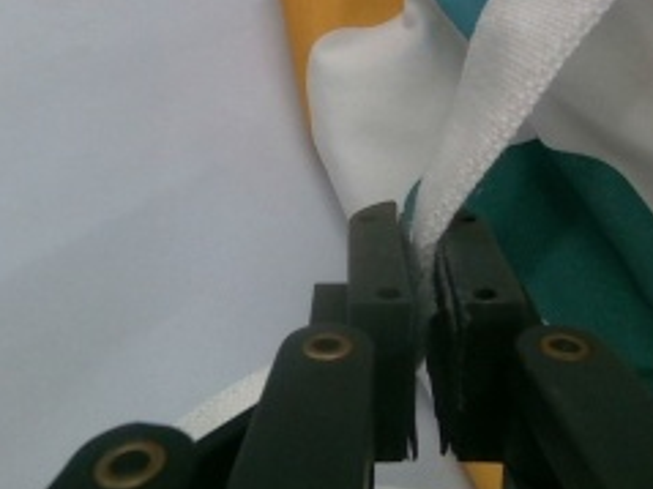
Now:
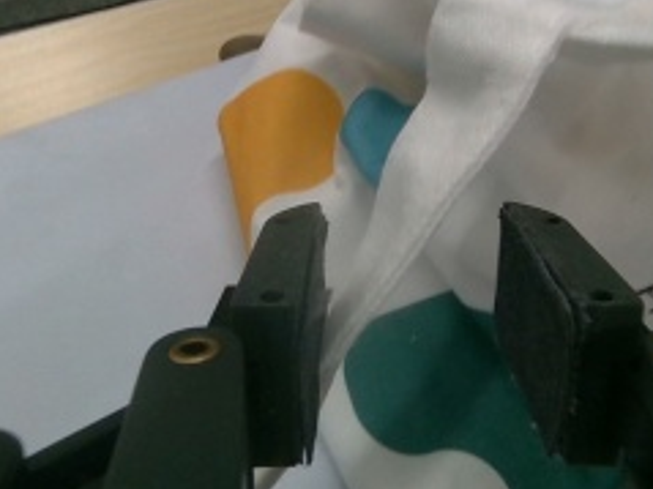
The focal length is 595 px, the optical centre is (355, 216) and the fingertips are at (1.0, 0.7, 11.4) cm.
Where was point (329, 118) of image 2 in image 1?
out of view
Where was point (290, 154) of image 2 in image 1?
out of view
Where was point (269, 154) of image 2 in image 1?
out of view
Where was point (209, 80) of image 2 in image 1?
out of view
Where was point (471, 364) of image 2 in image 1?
[541, 222]
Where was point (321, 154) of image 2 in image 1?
out of view
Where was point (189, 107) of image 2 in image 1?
out of view
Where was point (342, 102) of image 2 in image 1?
out of view
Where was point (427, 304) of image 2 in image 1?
[505, 156]
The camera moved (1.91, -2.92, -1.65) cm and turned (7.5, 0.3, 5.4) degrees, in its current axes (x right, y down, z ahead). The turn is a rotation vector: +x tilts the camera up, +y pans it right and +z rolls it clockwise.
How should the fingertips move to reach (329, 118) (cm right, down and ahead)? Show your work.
In image 1: out of view, so can't triangulate
Estimated depth ≈ 24.6 cm
Right of the camera = (x − centre x) × depth / focal length = (329 − 355) × 24.6 / 595 = -1.1 cm
Down from the camera = (y − centre y) × depth / focal length = (118 − 216) × 24.6 / 595 = -4.1 cm
Offset = (right, down, depth) − fingertips = (-1.1, -4.1, 24.6) − (1.0, 0.7, 11.4) = (-2.1, -4.8, 13.2) cm
Between the fingers? no
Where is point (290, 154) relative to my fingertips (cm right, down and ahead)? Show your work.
In image 1: out of view, so can't triangulate
Estimated depth ≈ 24.4 cm
Right of the camera = (x − centre x) × depth / focal length = (290 − 355) × 24.4 / 595 = -2.7 cm
Down from the camera = (y − centre y) × depth / focal length = (154 − 216) × 24.4 / 595 = -2.5 cm
Offset = (right, down, depth) − fingertips = (-2.7, -2.5, 24.4) − (1.0, 0.7, 11.4) = (-3.7, -3.2, 13.0) cm
Between the fingers? no
